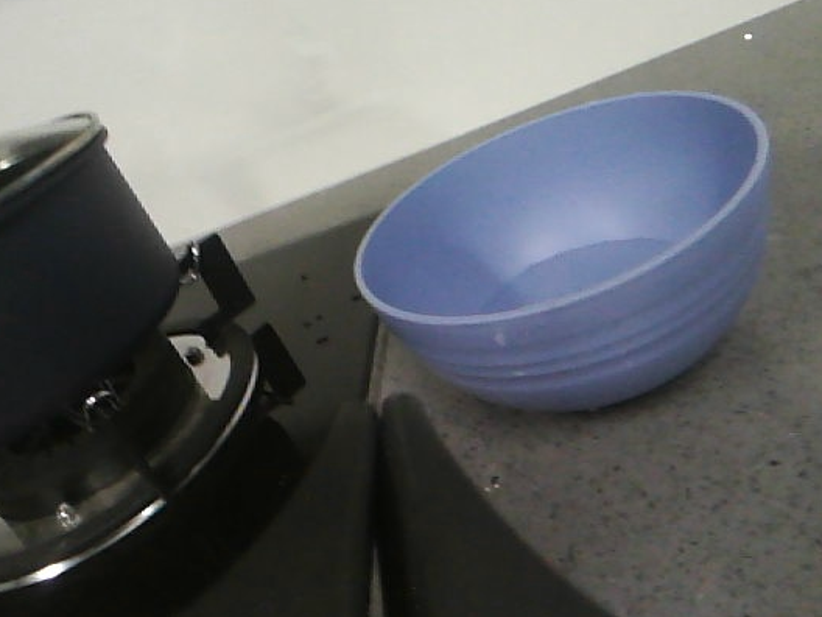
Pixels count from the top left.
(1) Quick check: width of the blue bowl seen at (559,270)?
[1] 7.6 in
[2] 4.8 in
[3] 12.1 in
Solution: 2
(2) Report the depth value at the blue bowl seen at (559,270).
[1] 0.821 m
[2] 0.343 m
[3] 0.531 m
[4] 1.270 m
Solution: 2
